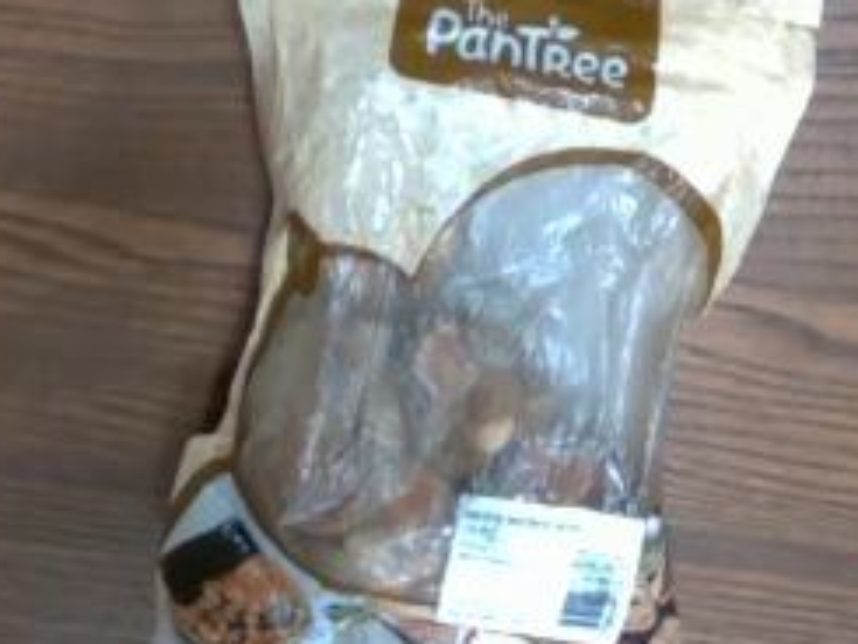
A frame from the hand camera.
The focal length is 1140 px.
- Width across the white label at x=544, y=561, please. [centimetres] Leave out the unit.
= 4.9
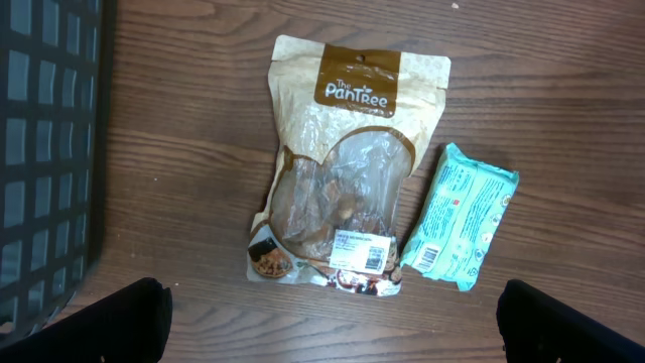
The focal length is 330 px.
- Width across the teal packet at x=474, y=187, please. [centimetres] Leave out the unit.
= 7.1
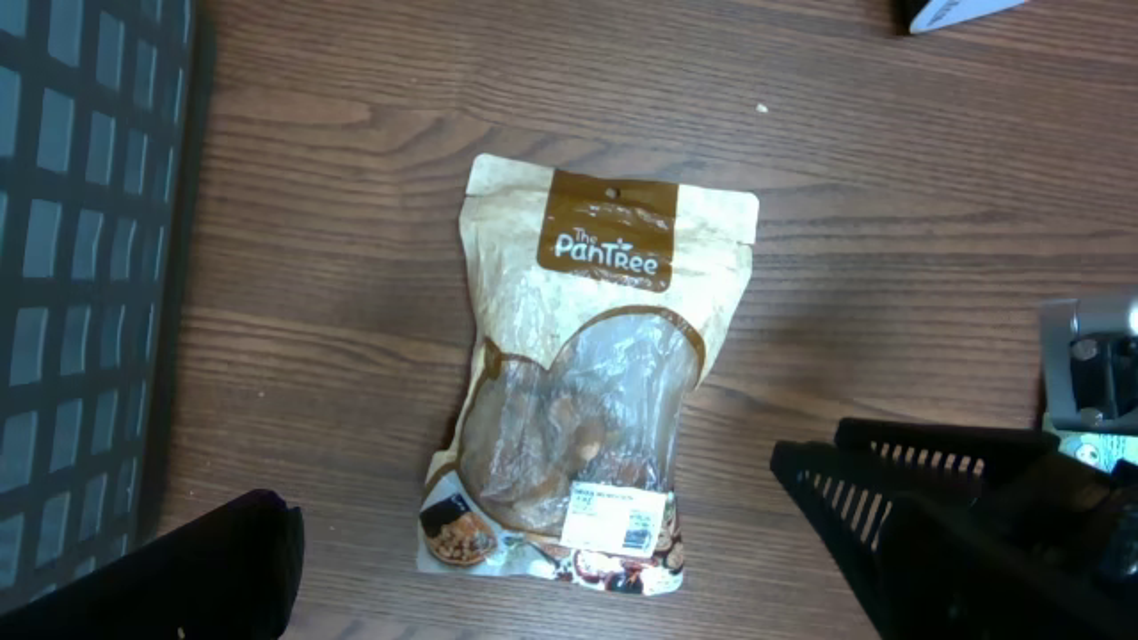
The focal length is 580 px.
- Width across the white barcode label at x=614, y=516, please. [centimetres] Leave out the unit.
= 4.7
